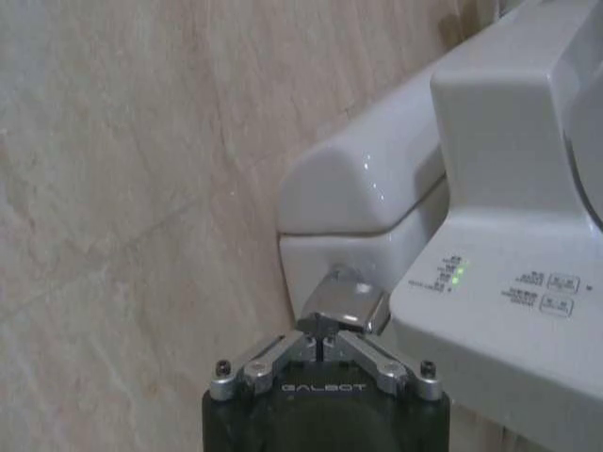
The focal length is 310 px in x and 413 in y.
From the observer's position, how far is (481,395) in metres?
0.197

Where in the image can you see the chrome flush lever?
[345,300]

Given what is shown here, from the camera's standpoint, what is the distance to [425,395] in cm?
11.8

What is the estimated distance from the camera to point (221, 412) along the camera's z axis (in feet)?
0.355
